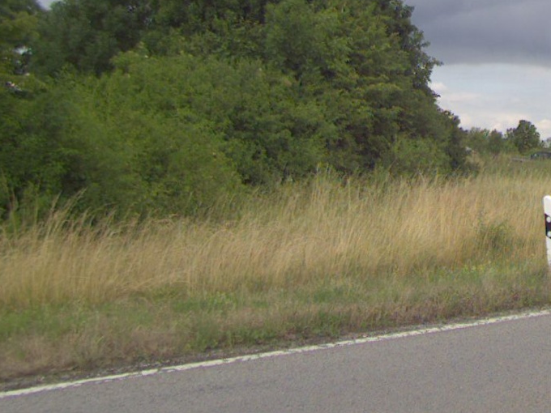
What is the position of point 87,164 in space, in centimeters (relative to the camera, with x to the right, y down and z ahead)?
(-284, -65, 1349)

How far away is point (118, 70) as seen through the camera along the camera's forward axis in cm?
2021

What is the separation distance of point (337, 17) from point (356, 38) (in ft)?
3.24

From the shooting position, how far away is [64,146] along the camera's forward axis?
12.8 metres

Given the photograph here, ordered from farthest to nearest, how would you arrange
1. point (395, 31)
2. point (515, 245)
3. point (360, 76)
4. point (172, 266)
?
point (395, 31), point (360, 76), point (515, 245), point (172, 266)

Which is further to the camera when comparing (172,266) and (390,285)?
(172,266)

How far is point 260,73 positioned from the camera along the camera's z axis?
2290cm

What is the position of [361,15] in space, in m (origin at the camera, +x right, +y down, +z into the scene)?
(2.83, -6.05, 26.17)

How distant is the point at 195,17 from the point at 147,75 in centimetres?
800

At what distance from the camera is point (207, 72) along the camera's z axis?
21.7 m

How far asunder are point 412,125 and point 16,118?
670 inches

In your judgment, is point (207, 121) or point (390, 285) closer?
point (390, 285)

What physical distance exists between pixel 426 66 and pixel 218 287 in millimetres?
26204

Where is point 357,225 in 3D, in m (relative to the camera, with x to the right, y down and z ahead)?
(1.25, 0.29, 12.12)

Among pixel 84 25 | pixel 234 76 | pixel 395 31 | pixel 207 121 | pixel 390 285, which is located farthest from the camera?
pixel 84 25

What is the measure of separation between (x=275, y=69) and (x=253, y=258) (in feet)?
43.8

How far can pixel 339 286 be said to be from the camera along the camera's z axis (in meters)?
8.09

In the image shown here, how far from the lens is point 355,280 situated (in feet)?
29.0

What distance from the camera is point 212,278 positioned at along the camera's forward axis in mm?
8608

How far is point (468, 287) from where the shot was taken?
7.68 m

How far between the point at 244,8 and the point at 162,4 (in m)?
3.27

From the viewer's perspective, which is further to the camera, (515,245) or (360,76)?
(360,76)

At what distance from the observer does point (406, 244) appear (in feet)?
33.3
